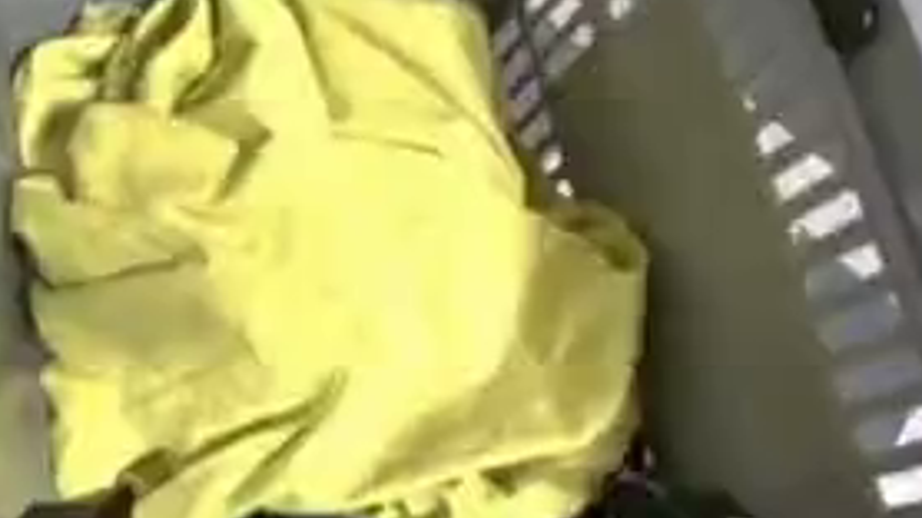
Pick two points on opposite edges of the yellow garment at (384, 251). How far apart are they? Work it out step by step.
True span ~ 23.3 cm
Endpoints: (34, 286), (624, 228)
Apparent span = sqrt((624 - 34)**2 + (286 - 228)**2) = 593 px
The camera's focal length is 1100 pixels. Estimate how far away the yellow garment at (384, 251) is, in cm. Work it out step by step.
Distance from the camera = focal length * true span / apparent span = 1100 * 23.3 / 593 = 43.2 cm
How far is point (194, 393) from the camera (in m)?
0.40
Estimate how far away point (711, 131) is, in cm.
38.9
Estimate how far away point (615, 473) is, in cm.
42.4
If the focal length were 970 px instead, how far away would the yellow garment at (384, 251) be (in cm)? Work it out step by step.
Distance from the camera = focal length * true span / apparent span = 970 * 23.3 / 593 = 38.1 cm
